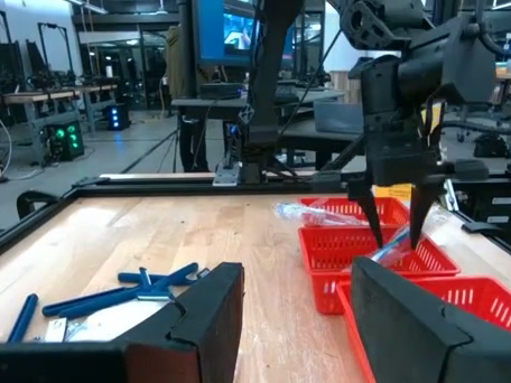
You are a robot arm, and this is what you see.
**Question:** In a straight line, is the basket near (332,244) within 0.7 m of where the gripper's fingertips are? Yes or no?
**Answer:** yes

**Question:** To head to the dark blue thin-handled stick near (20,326), should the basket near (332,244) move down or up in the image?
**Answer:** down

**Question:** left or right: which way should the dark blue thin-handled stick near (20,326) move to be centred horizontally in the shot?
**Answer:** right

